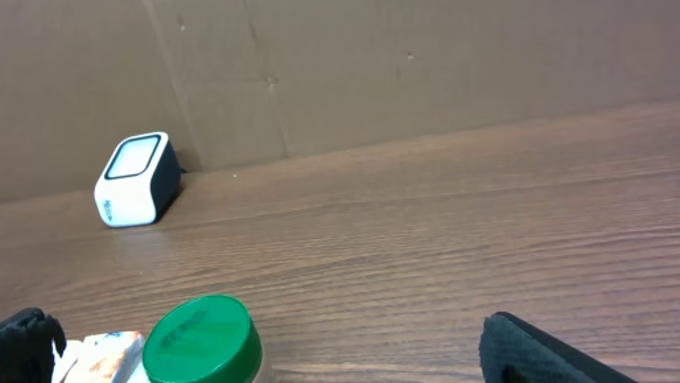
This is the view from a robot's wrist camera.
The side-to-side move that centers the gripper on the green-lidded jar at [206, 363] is 4 centimeters to the left.
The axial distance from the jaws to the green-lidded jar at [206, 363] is 9 centimeters.
